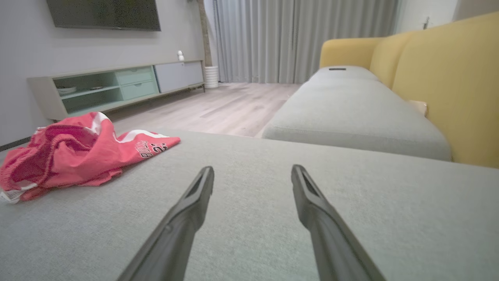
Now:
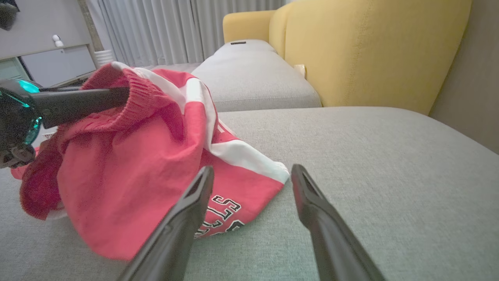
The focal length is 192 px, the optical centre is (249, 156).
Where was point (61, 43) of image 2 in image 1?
[183, 58]
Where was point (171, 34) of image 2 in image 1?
[269, 56]
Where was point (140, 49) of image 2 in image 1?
[239, 68]
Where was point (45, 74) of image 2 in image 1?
[168, 81]
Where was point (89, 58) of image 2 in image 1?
[200, 72]
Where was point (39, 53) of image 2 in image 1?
[167, 64]
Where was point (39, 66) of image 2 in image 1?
[165, 74]
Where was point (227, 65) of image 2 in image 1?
[332, 93]
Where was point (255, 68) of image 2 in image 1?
[364, 100]
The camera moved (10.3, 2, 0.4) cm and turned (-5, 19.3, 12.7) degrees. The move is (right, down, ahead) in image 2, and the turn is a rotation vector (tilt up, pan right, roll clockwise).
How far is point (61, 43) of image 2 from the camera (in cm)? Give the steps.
Same point in image 1: (183, 58)
Lens distortion: too large to triangulate
Estimated depth ≈ 238.3 cm
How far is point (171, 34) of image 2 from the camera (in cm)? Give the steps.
Same point in image 1: (269, 56)
Lens distortion: small
With the camera's turn undone = (269, 56) rotated by (5, -19.3, -12.7) degrees = (176, 34)
Shift in x = 176 - 171 = 5 px, too small to triangulate
Estimated depth ≈ 331.1 cm
